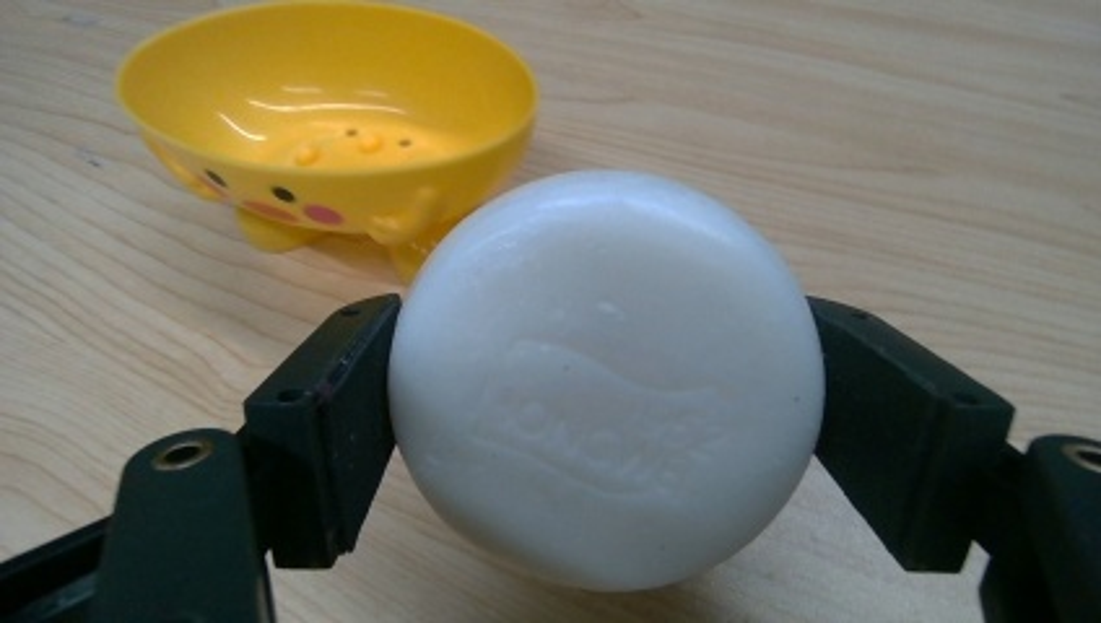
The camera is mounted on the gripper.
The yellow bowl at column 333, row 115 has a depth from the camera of 190 mm.
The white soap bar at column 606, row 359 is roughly 61 mm across.
